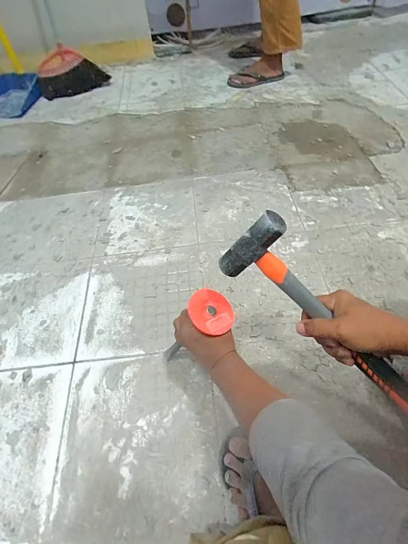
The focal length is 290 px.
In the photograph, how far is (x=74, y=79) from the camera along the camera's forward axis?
1.418 metres

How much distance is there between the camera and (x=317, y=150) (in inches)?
41.48

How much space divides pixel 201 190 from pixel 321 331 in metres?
0.676

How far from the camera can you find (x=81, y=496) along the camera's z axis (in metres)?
0.506

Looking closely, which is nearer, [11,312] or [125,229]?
[11,312]

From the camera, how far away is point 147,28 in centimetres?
155.3

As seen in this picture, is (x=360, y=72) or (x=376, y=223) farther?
(x=360, y=72)

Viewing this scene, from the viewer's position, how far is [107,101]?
1.337m

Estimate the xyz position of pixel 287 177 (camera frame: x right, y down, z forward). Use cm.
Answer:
(27.8, -31.3, 96.6)

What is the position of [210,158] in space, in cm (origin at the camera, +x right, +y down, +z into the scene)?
(2.4, -41.0, 104.6)

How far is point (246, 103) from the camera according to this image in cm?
125.9

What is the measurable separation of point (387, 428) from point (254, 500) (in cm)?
27.1

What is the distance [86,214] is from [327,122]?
0.981m

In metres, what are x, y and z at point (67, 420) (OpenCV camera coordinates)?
(-0.272, 0.296, 0.575)

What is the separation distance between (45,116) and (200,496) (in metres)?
1.525

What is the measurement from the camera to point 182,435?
54.7 centimetres

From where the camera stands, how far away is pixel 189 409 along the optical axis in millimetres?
574

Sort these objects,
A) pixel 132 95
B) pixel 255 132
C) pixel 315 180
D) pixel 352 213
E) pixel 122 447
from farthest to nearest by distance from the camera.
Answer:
1. pixel 132 95
2. pixel 255 132
3. pixel 315 180
4. pixel 352 213
5. pixel 122 447

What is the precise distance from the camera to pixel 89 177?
1.026 metres

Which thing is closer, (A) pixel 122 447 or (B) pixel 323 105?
(A) pixel 122 447

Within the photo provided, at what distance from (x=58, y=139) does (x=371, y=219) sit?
3.928ft

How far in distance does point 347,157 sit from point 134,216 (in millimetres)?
762

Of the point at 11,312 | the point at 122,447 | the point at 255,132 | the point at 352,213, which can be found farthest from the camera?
the point at 255,132
